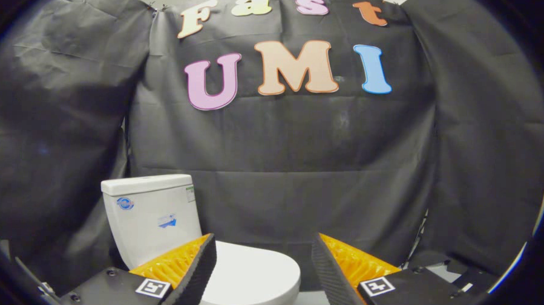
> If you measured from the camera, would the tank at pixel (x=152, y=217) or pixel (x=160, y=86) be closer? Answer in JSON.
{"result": "tank at pixel (x=152, y=217)"}
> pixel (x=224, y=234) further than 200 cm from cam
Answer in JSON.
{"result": false}
